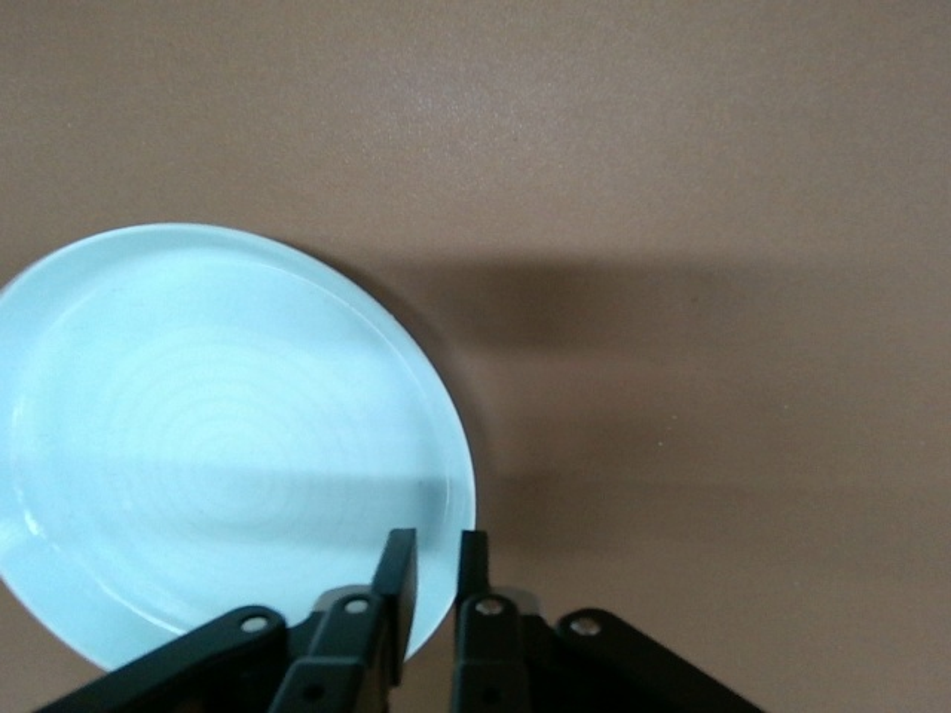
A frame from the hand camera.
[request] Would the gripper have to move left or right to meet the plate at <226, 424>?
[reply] left
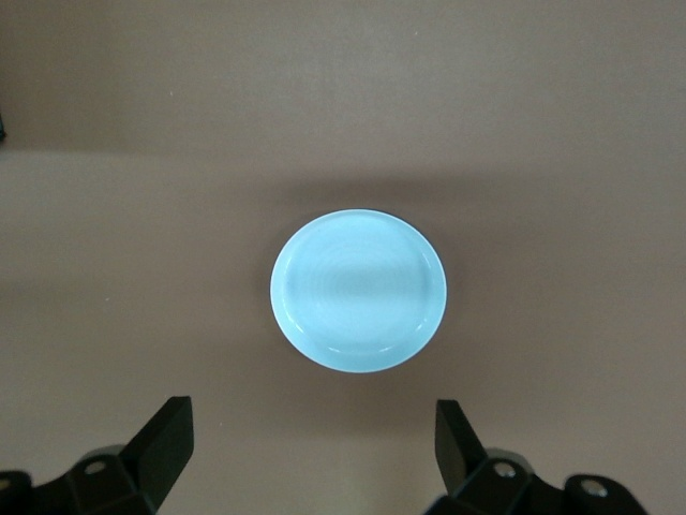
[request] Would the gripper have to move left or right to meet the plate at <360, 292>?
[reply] right
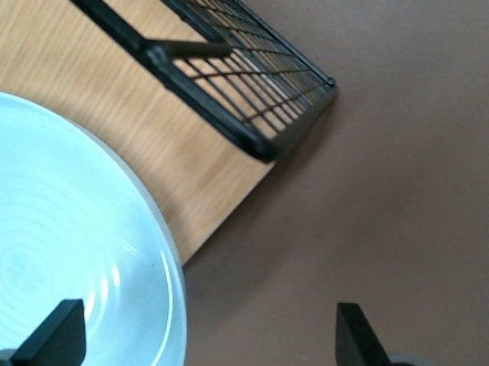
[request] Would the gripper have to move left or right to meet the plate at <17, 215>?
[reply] left
